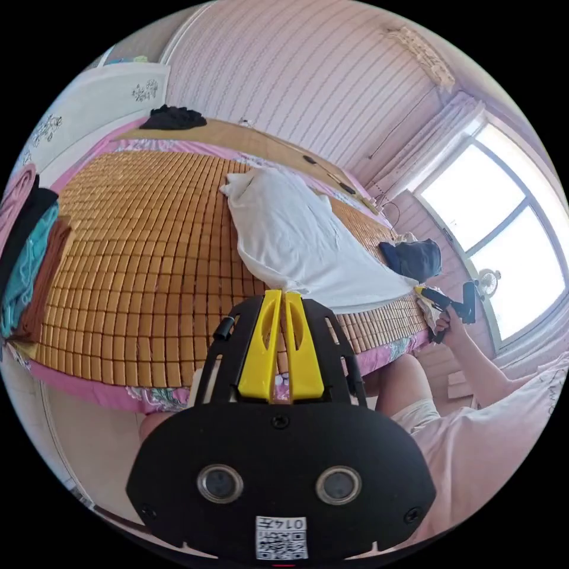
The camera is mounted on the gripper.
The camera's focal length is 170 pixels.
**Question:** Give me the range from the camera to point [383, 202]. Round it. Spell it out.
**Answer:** one hundred sixty-four centimetres

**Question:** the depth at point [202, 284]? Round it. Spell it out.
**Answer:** twenty-nine centimetres

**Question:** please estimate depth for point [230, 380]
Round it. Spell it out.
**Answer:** six centimetres

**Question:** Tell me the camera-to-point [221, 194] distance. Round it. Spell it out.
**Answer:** forty-three centimetres

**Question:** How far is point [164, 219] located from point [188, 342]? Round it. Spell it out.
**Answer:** twenty-nine centimetres

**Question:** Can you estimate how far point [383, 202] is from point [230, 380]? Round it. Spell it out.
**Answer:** two hundred twenty-five centimetres

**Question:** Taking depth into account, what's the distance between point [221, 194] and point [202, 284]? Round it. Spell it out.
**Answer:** thirty-two centimetres

